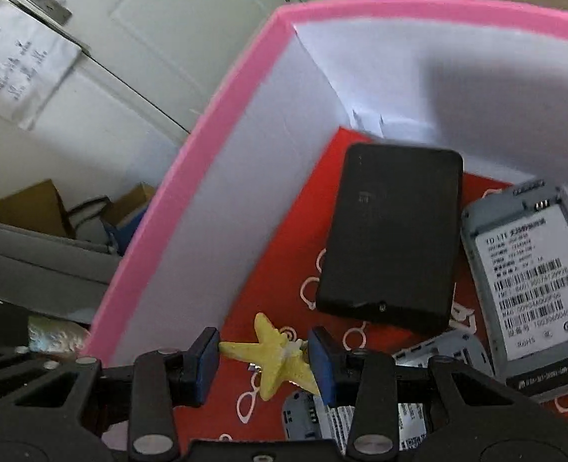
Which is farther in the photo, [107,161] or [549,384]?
[107,161]

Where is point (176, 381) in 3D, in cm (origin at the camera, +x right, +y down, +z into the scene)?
(-2.7, 3.9, 8.8)

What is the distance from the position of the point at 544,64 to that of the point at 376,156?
96mm

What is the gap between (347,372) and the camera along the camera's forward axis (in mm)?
93

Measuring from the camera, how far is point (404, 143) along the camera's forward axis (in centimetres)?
20.1

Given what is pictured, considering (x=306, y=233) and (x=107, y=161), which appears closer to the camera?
(x=306, y=233)

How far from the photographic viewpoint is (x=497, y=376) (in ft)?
0.39

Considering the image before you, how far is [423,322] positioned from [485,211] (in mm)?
58

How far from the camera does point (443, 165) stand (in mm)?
168

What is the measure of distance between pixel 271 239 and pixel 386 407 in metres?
0.14

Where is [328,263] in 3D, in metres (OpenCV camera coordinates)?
(0.021, 0.015, 0.170)

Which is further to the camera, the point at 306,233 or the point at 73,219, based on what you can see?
the point at 73,219

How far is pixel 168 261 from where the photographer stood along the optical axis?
157 mm

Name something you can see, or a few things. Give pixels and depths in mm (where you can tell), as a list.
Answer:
- white door (147, 26): 1037 mm
- yellow starfish (274, 359)

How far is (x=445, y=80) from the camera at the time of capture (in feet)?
0.50

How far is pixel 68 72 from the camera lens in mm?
905

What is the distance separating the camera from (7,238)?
2.180 feet
